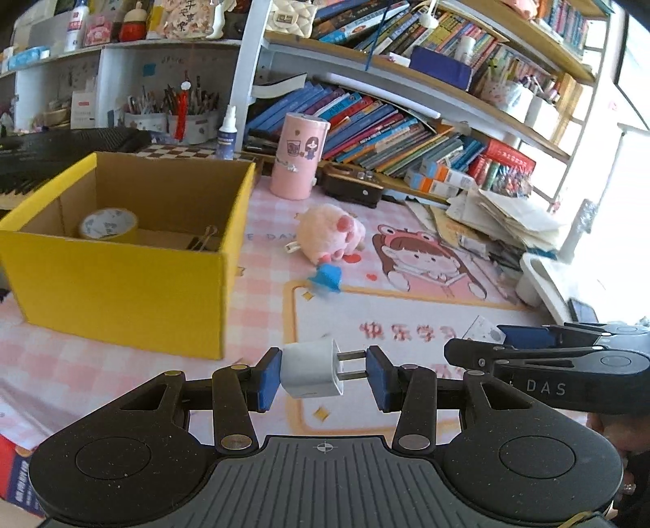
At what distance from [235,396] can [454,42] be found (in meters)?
0.84

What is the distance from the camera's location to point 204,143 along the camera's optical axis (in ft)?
2.39

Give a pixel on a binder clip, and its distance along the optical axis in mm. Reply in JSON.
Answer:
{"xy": [203, 240], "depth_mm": 362}

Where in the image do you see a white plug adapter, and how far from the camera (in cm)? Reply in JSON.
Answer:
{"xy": [311, 373], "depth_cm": 13.0}

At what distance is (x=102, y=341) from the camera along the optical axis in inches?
8.88

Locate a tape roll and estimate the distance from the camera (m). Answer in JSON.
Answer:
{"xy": [108, 223], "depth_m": 0.327}

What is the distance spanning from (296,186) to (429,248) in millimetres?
280

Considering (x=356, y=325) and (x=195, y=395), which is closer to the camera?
(x=195, y=395)

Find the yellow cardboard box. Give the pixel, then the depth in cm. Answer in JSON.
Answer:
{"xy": [122, 280], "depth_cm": 18.7}

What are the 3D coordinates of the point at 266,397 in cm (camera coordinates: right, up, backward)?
(-2.2, -4.2, -10.2)

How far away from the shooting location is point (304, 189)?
1.869 ft

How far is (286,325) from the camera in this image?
1.031ft

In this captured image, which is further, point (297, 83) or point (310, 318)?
point (297, 83)

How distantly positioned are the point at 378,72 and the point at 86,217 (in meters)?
0.66

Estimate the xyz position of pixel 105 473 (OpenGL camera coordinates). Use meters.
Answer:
(-0.046, -0.040, -0.040)

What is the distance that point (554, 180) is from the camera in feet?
2.41

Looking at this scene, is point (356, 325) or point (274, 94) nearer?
point (356, 325)

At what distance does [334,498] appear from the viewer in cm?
4.4

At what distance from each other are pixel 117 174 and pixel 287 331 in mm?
312

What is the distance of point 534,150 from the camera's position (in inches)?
32.31

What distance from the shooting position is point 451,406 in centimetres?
8.9
